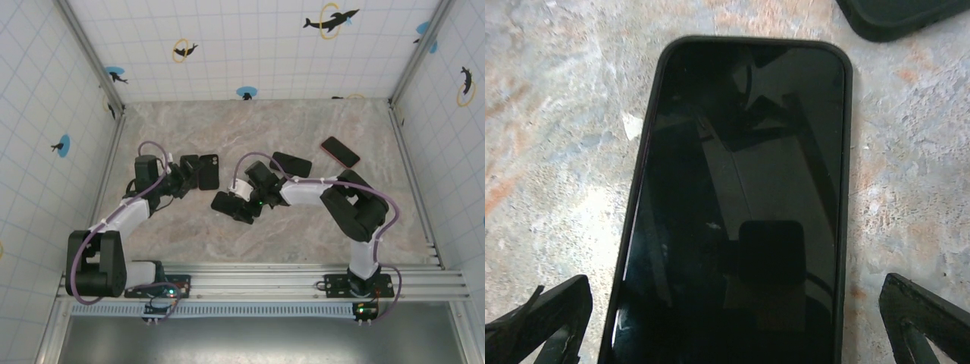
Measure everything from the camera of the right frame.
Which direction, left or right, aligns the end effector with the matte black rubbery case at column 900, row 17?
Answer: right
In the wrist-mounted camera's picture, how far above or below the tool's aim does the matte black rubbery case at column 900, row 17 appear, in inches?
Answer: 3.2 up
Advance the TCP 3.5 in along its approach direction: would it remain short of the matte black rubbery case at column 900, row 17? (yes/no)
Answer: no
